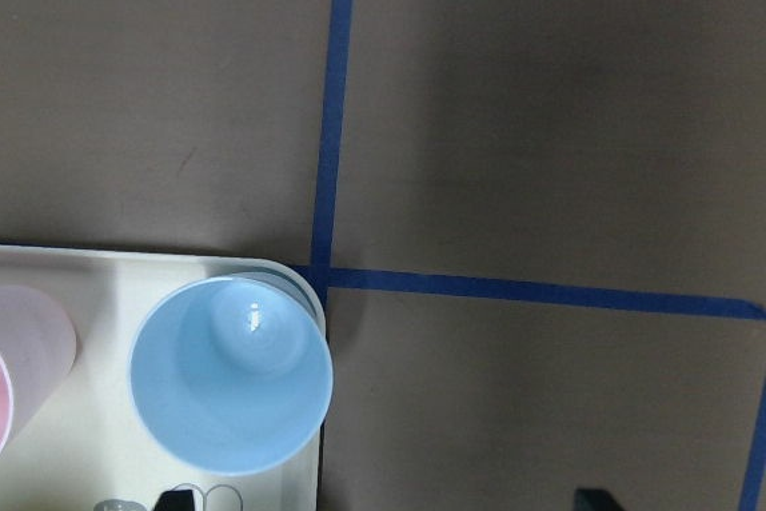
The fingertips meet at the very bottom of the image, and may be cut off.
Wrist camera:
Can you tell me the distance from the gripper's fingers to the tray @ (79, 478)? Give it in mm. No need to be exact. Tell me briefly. About 176 mm from the tray @ (79, 478).
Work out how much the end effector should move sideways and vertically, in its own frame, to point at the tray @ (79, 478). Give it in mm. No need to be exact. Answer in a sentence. Move the gripper 130 mm to the left and 43 mm down.
